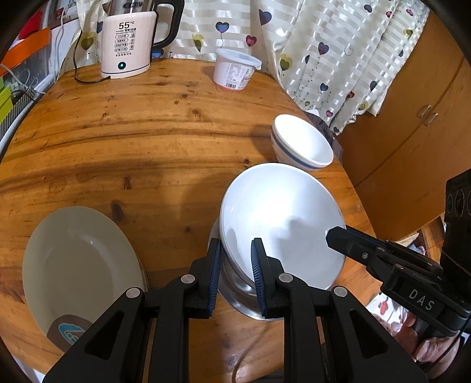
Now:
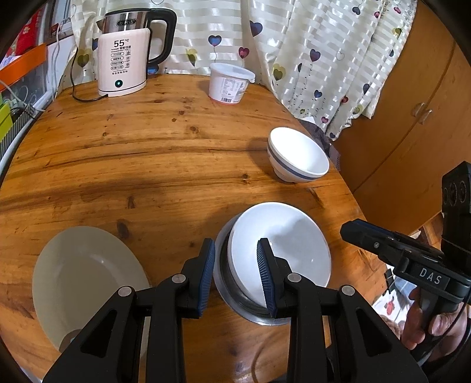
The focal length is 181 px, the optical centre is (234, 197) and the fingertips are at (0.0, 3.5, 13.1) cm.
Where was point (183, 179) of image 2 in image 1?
[182, 162]
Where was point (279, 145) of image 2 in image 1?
[283, 132]
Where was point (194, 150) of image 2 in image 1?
[195, 133]
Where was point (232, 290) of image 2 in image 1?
[228, 279]
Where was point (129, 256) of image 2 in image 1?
[122, 240]
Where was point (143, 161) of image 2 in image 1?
[142, 142]
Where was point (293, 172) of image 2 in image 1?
[297, 160]
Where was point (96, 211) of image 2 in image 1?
[90, 192]
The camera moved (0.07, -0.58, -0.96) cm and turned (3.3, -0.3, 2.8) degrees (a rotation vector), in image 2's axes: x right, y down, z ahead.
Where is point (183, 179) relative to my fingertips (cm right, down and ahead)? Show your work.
Match in image 1: (182, 162)
Lens distortion: small
Corrected for the turn = (182, 162) rotated by (-3.3, 0.3, -2.8) degrees = (182, 175)
Parallax in y = 175 - 179 = -4 px, too small to triangulate
Depth ≈ 25.0 cm
Right of the camera ≈ -7.2 cm
Down from the camera ≈ -2.5 cm
Offset = (right, down, depth) - fingertips = (-7.2, -2.5, 25.0) - (0.0, 3.5, 13.1) = (-7.2, -6.0, 11.9) cm
Between the fingers? no
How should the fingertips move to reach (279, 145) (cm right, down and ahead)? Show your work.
Match in image 1: (283, 132)
Lens distortion: small
Corrected for the turn = (283, 132) rotated by (-3.3, 0.3, -2.8) degrees = (280, 141)
Parallax in y = 141 - 145 = -4 px, too small to triangulate
Depth ≈ 29.5 cm
Right of the camera ≈ 7.8 cm
Down from the camera ≈ -8.9 cm
Offset = (right, down, depth) - fingertips = (7.8, -8.9, 29.5) - (0.0, 3.5, 13.1) = (7.8, -12.4, 16.4) cm
Between the fingers? no
